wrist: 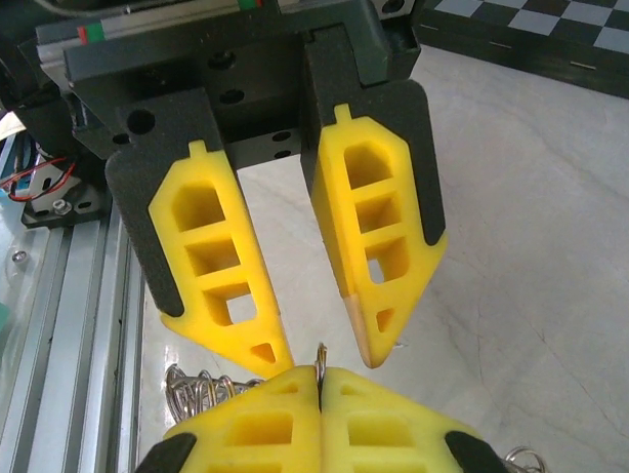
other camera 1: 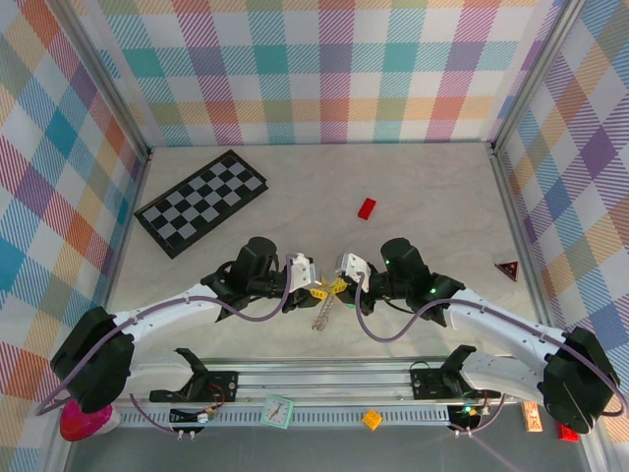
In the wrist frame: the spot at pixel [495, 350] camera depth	25 cm.
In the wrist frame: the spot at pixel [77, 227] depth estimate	33 cm.
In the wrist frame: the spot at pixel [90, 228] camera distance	33 cm.
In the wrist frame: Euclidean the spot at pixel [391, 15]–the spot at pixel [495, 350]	21 cm.
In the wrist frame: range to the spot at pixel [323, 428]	6 cm.
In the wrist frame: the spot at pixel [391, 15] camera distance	11 cm.
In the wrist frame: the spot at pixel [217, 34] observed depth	9 cm.
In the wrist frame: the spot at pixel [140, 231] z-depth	9 cm.
